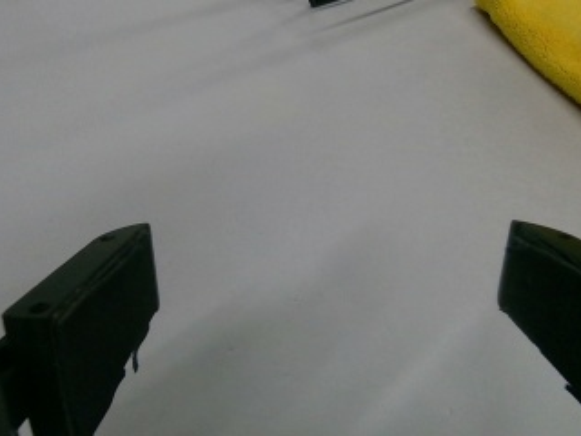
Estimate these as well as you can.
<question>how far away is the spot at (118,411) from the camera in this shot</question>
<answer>Roughly 11.3 cm.</answer>
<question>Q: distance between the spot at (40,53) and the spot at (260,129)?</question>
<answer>roughly 12.4 cm</answer>
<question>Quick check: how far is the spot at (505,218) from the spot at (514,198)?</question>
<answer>Around 1.5 cm.</answer>
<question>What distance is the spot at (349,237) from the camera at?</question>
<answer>The depth is 15.9 cm.</answer>
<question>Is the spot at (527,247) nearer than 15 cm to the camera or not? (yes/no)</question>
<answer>Yes</answer>
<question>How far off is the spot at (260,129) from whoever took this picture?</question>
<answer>About 19.0 cm from the camera.</answer>
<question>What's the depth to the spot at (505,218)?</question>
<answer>Depth: 17.5 cm.</answer>
